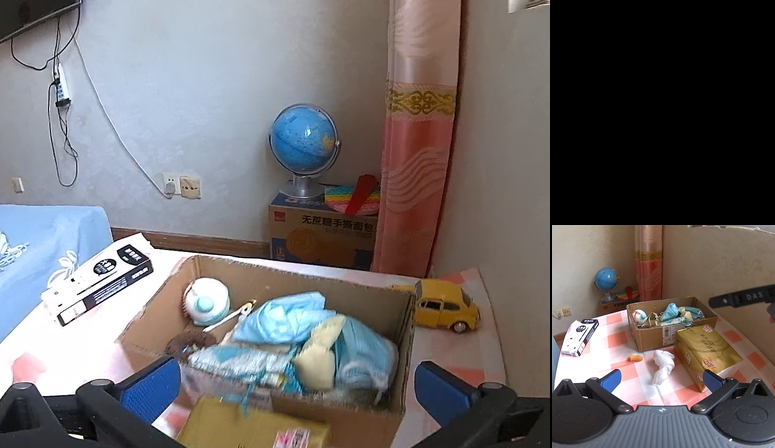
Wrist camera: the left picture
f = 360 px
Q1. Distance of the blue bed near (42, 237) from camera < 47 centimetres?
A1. No.

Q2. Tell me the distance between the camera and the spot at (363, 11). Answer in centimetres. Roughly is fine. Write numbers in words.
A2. Ninety-seven centimetres.

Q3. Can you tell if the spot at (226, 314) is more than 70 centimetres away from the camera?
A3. No.

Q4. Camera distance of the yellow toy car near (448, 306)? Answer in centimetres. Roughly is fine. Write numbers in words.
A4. Thirty-four centimetres.

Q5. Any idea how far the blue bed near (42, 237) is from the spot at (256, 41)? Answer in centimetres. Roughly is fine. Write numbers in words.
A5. Eighty-seven centimetres.

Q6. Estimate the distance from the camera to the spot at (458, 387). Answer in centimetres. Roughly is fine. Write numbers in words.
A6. Nine centimetres.

